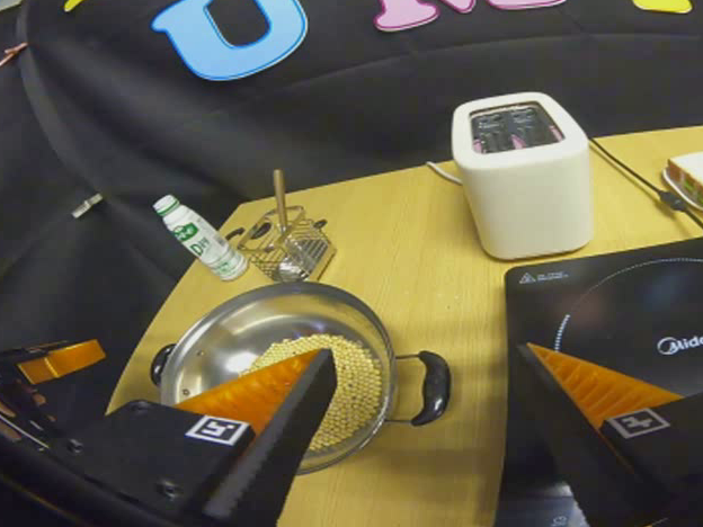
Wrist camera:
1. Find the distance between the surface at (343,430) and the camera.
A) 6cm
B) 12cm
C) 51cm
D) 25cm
D
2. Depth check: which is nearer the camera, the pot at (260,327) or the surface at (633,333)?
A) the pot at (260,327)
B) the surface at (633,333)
B
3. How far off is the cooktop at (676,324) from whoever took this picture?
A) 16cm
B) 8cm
A
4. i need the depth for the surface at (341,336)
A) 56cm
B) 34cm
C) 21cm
B
